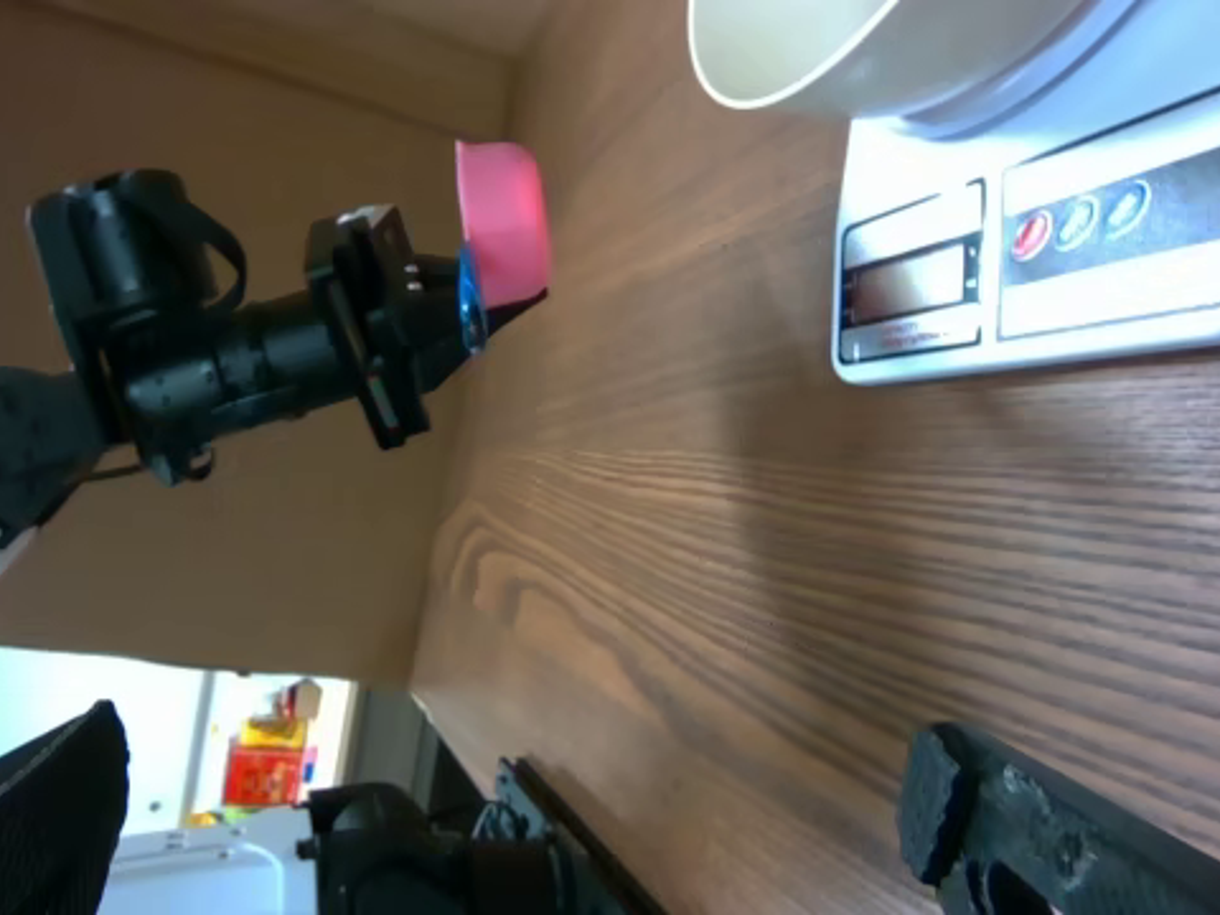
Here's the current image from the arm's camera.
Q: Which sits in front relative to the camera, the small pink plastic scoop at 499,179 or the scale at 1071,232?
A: The scale.
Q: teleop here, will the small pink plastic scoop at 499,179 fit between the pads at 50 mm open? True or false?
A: True.
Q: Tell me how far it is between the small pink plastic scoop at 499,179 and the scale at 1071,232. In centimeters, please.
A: 20.8 cm.
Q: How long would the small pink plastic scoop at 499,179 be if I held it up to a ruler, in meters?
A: 0.068 m.
